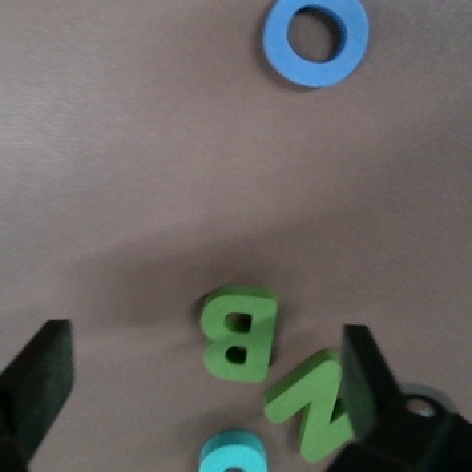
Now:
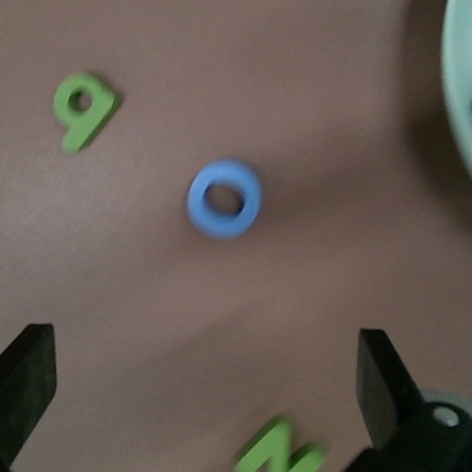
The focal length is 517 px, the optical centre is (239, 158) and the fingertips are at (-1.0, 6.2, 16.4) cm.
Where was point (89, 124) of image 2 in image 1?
out of view
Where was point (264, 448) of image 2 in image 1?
[305, 390]
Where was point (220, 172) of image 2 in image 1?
out of view
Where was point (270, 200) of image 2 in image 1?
[379, 43]
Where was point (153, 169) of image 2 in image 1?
out of view
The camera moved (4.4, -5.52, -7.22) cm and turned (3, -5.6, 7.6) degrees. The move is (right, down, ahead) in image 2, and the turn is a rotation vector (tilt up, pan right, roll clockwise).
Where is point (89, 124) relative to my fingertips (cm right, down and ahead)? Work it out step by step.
In image 1: out of view, so can't triangulate
Depth ≈ 23.3 cm
Right of the camera = (x − centre x) × depth ÷ focal length = (89 − 239) × 23.3 ÷ 517 = -6.8 cm
Down from the camera = (y − centre y) × depth ÷ focal length = (124 − 158) × 23.3 ÷ 517 = -1.5 cm
From the fingertips = (right, down, depth) − fingertips = (-6.8, -1.5, 23.3) − (-1.0, 6.2, 16.4) = (-5.8, -7.7, 6.9) cm
Is that point where the fingertips would close? no
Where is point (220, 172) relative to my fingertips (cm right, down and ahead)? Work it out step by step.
In image 1: out of view, so can't triangulate
Depth ≈ 23.5 cm
Right of the camera = (x − centre x) × depth ÷ focal length = (220 − 239) × 23.5 ÷ 517 = -0.9 cm
Down from the camera = (y − centre y) × depth ÷ focal length = (172 − 158) × 23.5 ÷ 517 = 0.6 cm
From the fingertips = (right, down, depth) − fingertips = (-0.9, 0.6, 23.5) − (-1.0, 6.2, 16.4) = (0.1, -5.6, 7.1) cm
Is that point where the fingertips would close? no
